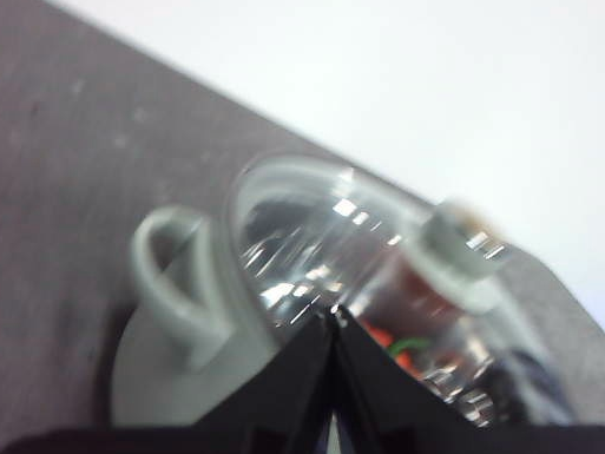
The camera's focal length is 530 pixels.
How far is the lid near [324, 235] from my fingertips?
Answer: I'd put it at 24.1 centimeters.
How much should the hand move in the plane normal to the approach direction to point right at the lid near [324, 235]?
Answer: You'd move 0.5 centimeters to the left and 7.2 centimeters down.
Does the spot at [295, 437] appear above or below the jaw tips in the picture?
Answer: The spot at [295, 437] appears below the jaw tips in the picture.
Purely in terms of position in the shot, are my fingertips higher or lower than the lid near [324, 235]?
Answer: In the shot, the fingertips appear lower than the lid near [324, 235].
